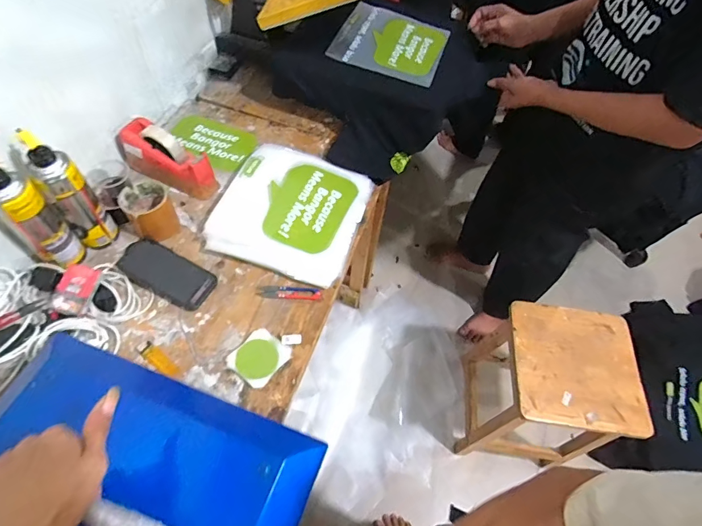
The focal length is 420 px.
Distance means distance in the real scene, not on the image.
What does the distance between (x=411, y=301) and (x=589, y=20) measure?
3.317ft

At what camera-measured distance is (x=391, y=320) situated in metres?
1.50

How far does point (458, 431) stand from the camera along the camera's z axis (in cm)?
131.1

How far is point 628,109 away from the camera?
695mm

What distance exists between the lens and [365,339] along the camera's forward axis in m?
1.43

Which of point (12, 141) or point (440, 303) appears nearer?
point (12, 141)

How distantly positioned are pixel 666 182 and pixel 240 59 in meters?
1.15

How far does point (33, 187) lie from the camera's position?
640 mm

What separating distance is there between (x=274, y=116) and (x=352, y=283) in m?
0.63

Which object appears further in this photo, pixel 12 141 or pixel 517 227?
pixel 517 227

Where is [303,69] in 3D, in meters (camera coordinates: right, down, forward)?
(-0.109, -0.441, 0.952)

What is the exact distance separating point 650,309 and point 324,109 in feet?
4.92

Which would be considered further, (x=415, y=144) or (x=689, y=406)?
(x=689, y=406)

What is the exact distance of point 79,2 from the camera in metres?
0.70

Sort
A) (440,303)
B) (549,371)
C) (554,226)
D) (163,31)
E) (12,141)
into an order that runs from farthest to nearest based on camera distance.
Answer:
(440,303) > (554,226) > (549,371) > (163,31) > (12,141)

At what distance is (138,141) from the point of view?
0.83m

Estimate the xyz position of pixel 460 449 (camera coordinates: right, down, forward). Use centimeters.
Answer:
(34.1, 57.9, 129.2)

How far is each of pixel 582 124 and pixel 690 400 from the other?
105.2 cm

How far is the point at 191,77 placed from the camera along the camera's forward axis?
1016 mm

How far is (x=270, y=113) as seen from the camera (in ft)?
3.32

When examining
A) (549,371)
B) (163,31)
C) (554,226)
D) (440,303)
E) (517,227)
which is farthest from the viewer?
(440,303)

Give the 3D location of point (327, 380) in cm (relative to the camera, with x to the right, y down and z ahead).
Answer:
(-7.5, 37.7, 134.2)

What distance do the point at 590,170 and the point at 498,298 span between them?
0.48 metres
